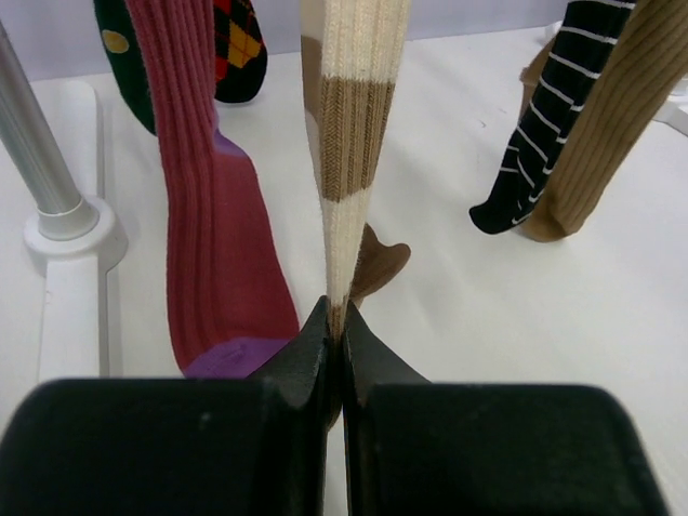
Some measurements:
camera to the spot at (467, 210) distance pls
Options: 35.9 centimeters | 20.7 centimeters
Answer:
35.9 centimeters
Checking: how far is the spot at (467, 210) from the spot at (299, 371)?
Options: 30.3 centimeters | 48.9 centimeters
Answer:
30.3 centimeters
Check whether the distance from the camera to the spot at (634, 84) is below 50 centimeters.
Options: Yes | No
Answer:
Yes
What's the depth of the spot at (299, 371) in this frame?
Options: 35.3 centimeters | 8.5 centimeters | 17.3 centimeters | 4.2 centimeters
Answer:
8.5 centimeters
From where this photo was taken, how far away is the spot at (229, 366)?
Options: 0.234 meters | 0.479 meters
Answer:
0.234 meters
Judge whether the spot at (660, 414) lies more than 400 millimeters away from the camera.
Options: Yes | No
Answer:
No
